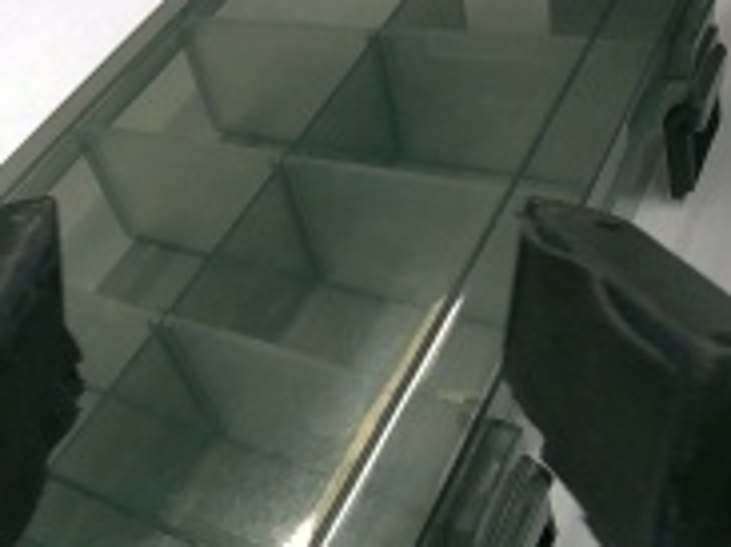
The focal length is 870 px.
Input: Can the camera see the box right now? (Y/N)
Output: Y.
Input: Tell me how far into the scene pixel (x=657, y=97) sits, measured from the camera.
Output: 0.191 m.
